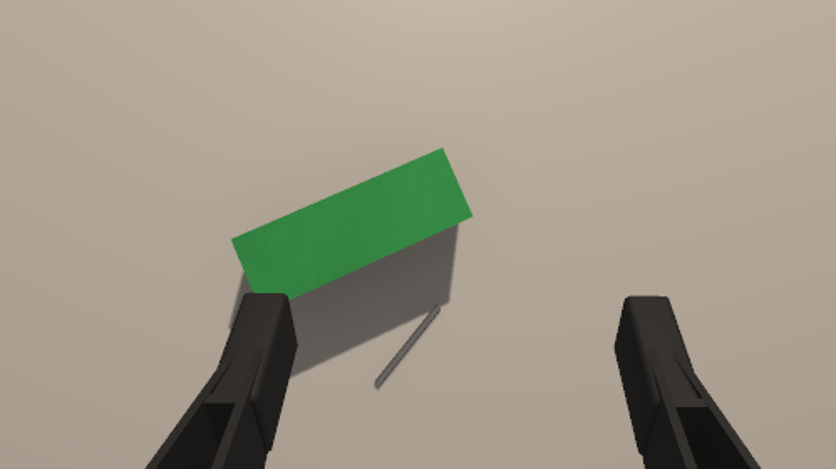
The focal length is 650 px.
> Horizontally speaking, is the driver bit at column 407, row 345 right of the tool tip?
no
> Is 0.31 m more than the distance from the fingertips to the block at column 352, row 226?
yes
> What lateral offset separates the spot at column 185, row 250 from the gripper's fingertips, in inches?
5 in to the left
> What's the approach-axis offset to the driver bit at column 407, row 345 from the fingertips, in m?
~0.12 m
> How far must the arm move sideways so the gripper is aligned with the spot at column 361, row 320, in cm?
5 cm to the left
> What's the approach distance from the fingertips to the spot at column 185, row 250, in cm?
~14 cm
